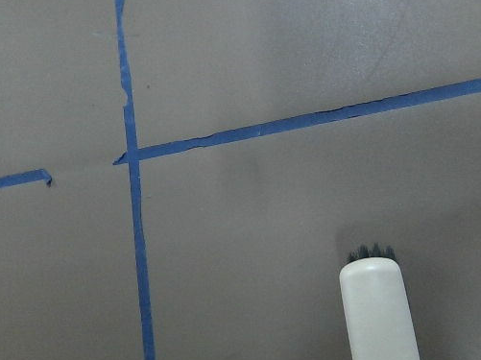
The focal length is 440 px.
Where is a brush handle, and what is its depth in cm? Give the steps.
Pixel: (377, 314)
Edges: (349, 335), (412, 323)
Size in pixels = sqrt((412 - 349)^2 + (335 - 323)^2) = 64 px
Actual size ≈ 3.9 cm
Distance = focal length * actual size / size in pixels = 440 * 3.9 / 64 = 26.8 cm
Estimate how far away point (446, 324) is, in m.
0.32
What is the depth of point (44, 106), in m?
0.41
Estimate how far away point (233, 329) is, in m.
0.35
